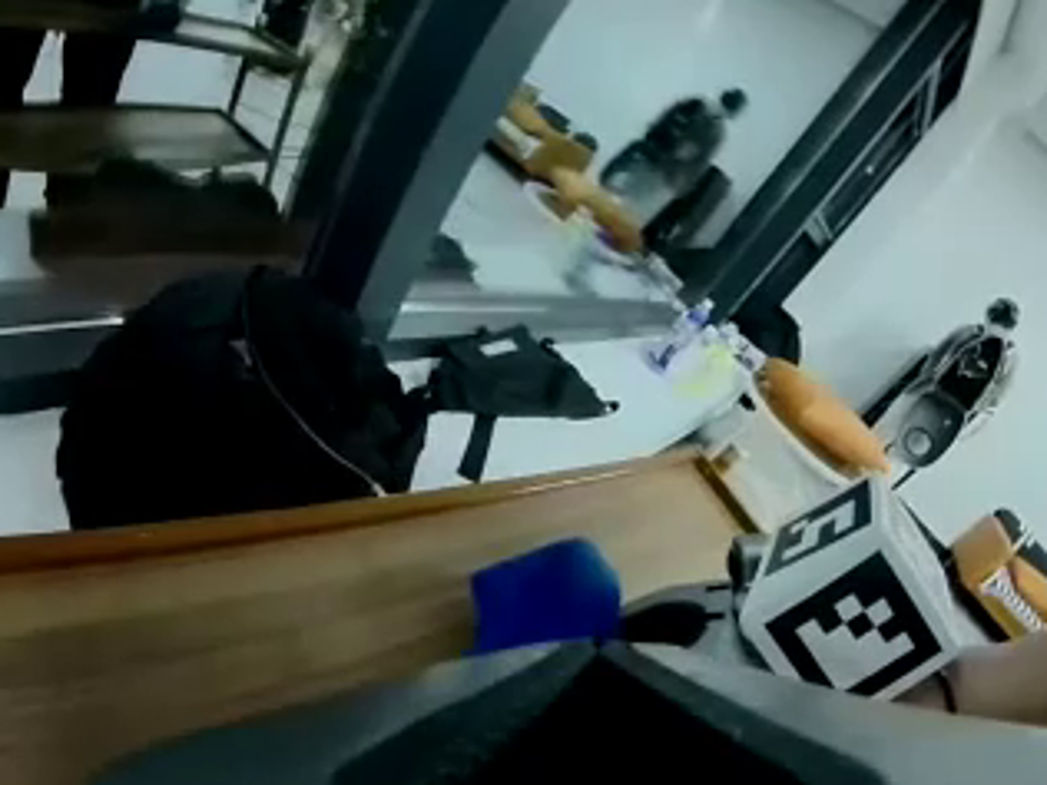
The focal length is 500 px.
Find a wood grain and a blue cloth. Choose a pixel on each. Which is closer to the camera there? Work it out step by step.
Wood grain: at (236, 614), depth ≈ 18.9 cm
Blue cloth: at (548, 597), depth ≈ 25.2 cm
Comparison: 18.9 < 25.2
Closer: wood grain
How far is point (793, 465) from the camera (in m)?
1.743
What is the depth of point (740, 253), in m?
1.941
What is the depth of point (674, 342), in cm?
146.1
